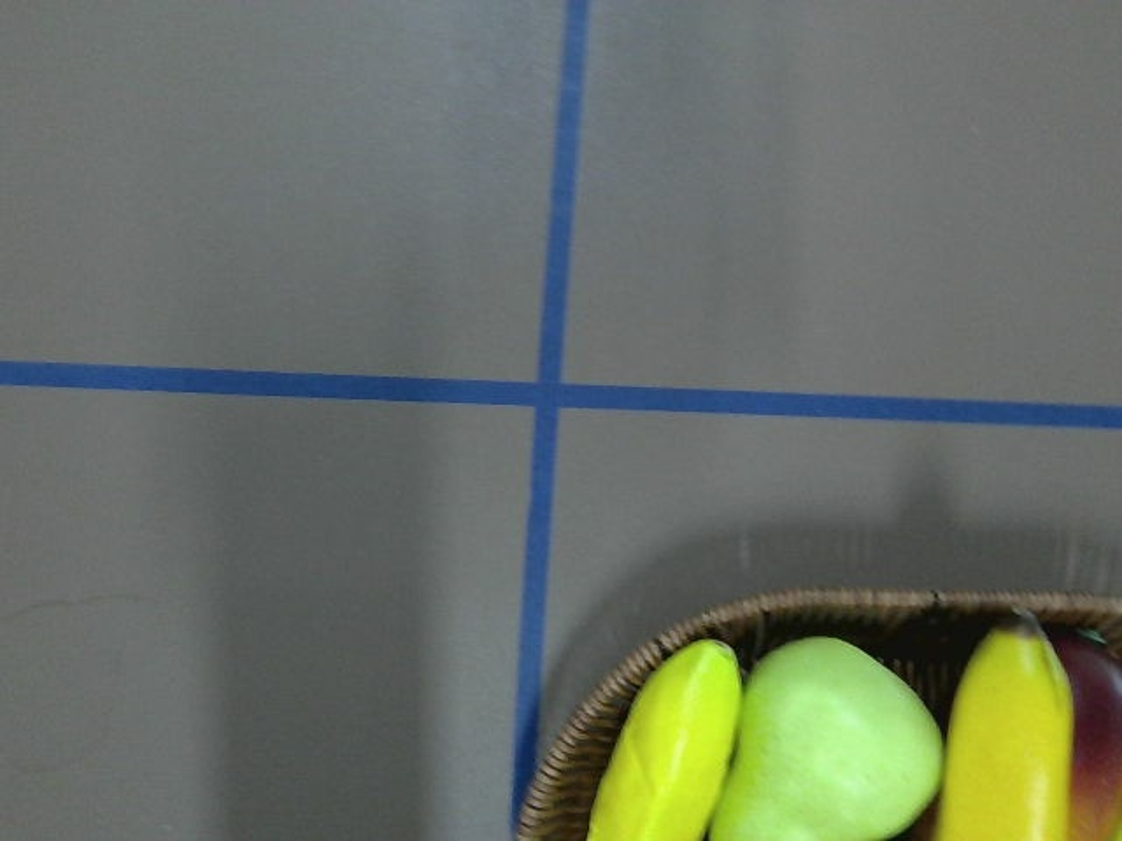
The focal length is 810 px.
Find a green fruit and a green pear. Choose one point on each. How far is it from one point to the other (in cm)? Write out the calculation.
Green fruit: at (660, 787), depth ≈ 28.1 cm
Green pear: at (838, 745), depth ≈ 26.2 cm
Difference in the image plane ≈ 6.0 cm
Depth difference = 28.1 - 26.2 = 1.9 cm
Total distance = √(difference in the image plane² + depth difference²) = √(6.0² + 1.9²) = 6.3 cm
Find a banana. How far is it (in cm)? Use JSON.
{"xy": [1007, 778], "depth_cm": 25.1}
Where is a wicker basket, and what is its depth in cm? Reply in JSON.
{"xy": [921, 631], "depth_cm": 31.3}
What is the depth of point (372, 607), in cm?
33.7
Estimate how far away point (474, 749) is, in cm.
33.7
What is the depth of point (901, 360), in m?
0.34
